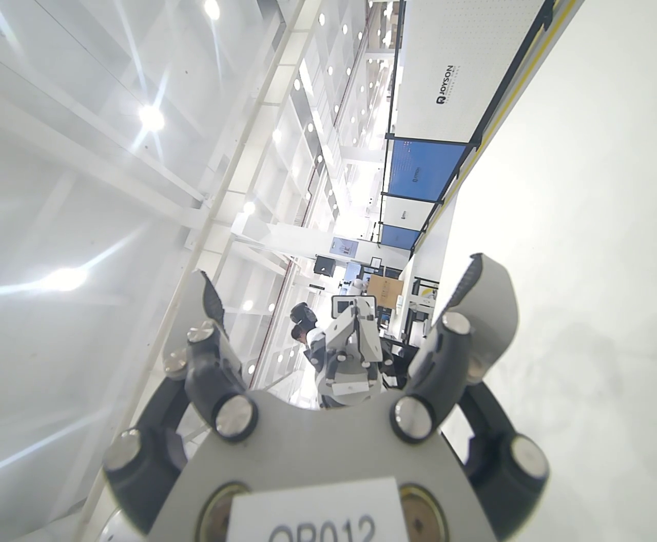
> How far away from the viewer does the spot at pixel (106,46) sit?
3.73 m
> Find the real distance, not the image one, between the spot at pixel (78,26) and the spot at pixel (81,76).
0.68 m
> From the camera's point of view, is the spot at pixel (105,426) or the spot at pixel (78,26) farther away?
the spot at pixel (105,426)
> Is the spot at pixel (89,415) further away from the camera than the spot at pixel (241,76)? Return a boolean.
false
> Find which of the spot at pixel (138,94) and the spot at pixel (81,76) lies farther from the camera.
the spot at pixel (138,94)
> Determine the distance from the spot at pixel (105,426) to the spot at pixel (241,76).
8.63 m
